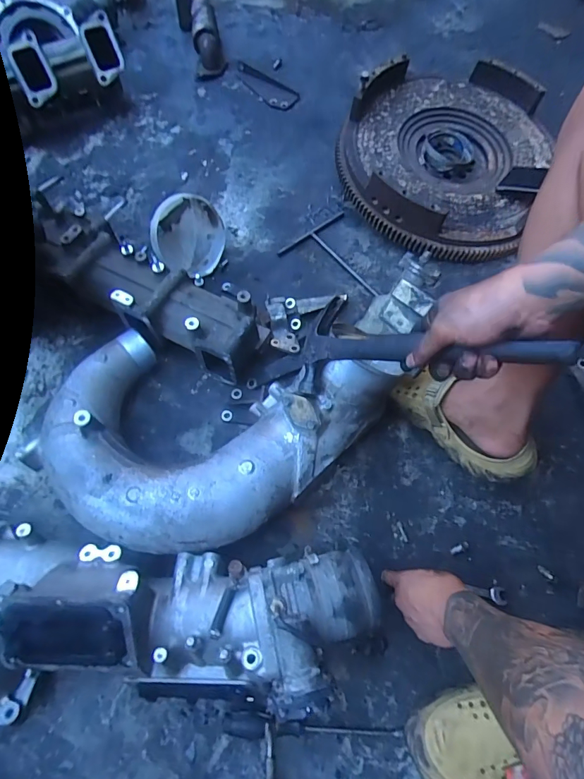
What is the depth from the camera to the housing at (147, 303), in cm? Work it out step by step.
Edge pixels: (60, 237), (256, 350)
Real size parallel to the image plane ≈ 40.1 cm
Size in pixels = √((256 − 60)² + (350 − 237)²) = 226 px
Focal length ≈ 410 px
Depth = focal length × real size ÷ size in pixels = 410 × 40.1 ÷ 226 = 72.7 cm
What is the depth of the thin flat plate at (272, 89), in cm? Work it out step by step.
Edge pixels: (236, 68), (298, 102)
Real size parallel to the image plane ≈ 18.0 cm
Size in pixels = √((298 − 236)² + (102 − 68)²) = 71 px
Depth = focal length × real size ÷ size in pixels = 410 × 18.0 ÷ 71 = 103.9 cm
